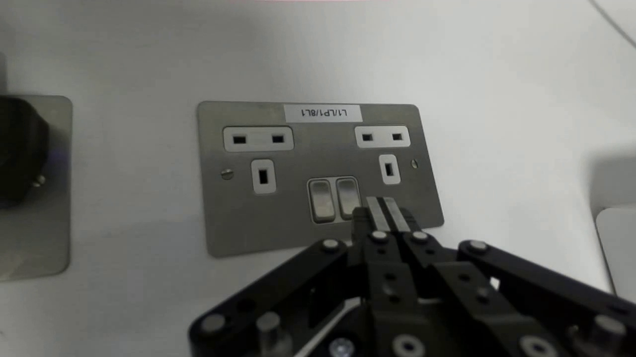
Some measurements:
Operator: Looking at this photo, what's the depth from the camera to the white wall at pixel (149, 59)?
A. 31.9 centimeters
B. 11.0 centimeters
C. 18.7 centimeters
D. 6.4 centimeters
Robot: C. 18.7 centimeters
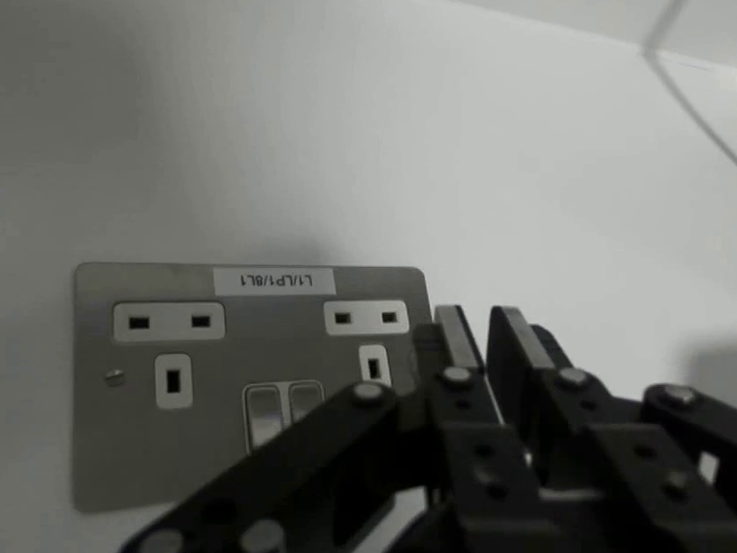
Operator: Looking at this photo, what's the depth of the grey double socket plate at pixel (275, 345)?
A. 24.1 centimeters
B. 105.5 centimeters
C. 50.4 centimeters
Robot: A. 24.1 centimeters
